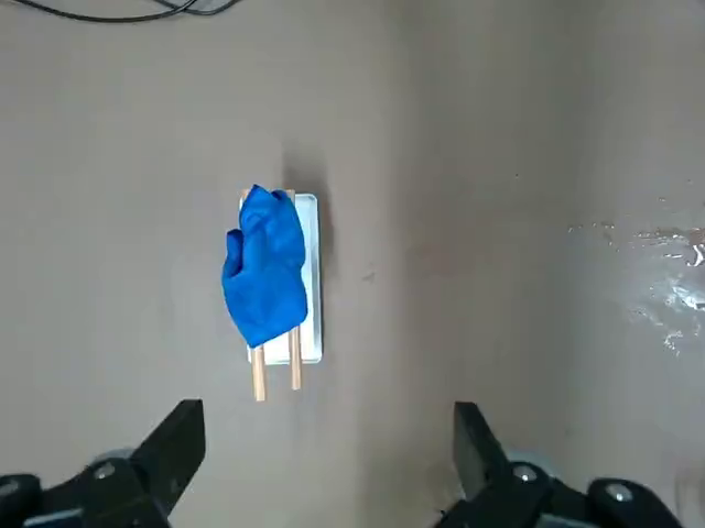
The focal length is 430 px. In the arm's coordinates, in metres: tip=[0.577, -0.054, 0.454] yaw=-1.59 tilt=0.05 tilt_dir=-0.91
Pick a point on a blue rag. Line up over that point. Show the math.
Blue rag: at (262, 285)
Going straight down, the gripper lands at: (341, 275)
Gap right in the image ≈ -0.078 m
Gap up in the image ≈ 0.010 m (as if seen from straight overhead; perspective puts the point's pixel below the landing spot)
Image right, in the arm's axes = (cos(yaw), sin(yaw)) = (cos(-1.59), sin(-1.59)) = (-0.019, -1.000)
Image up, in the arm's axes = (-sin(yaw), cos(yaw)) = (1.000, -0.019)
Move = gap right × image right + gap up × image up = -0.078 × (-0.019, -1.000) + 0.010 × (1.000, -0.019) = (0.011, 0.078) m
Goal = tip + move = (0.577, -0.054) + (0.011, 0.078) = (0.588, 0.024) m
Length of the move = √(0.011² + 0.078²) = 0.079 m
Already lined up (within 0.02 m)? 0.079 ≥ 0.02, so no
